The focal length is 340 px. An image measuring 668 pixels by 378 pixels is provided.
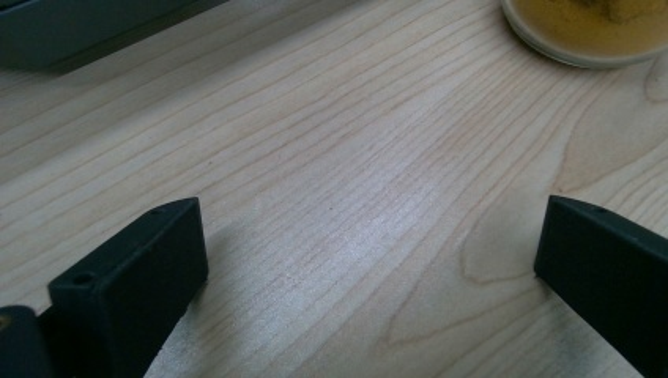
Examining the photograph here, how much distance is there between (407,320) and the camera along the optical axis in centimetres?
10.2

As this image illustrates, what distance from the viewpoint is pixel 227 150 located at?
12.7 centimetres

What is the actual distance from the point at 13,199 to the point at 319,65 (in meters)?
0.12

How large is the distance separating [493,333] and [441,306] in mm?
17

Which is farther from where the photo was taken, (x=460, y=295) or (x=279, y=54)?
(x=279, y=54)

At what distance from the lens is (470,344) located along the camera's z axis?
0.328ft

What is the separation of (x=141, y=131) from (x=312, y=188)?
0.227ft

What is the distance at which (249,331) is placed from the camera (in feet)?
0.34

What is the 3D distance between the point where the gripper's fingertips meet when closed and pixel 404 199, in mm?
16

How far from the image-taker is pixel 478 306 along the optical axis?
0.10 metres

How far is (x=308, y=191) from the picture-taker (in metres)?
0.12

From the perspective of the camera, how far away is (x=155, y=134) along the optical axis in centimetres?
12.8

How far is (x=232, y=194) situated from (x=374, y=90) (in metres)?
0.07

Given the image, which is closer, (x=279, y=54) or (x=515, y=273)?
(x=515, y=273)

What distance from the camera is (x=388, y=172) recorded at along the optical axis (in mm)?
124

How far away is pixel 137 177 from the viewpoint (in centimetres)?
12.1

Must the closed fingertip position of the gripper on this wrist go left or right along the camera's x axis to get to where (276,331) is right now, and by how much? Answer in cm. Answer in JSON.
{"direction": "left", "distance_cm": 2.7}

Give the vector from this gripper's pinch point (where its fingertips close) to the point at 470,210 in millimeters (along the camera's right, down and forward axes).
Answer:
(37, 0, 3)

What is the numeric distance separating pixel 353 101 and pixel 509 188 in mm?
66

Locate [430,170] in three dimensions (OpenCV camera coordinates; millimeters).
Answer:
(35, -7, 124)

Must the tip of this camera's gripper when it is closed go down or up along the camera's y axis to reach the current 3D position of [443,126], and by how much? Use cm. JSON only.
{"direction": "up", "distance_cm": 3.2}

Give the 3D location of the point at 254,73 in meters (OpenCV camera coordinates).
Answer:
(-0.033, -0.048, 0.141)

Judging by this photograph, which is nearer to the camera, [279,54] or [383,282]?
[383,282]

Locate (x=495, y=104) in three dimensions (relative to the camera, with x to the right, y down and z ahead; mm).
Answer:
(65, -34, 136)

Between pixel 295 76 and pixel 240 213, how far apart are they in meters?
0.06
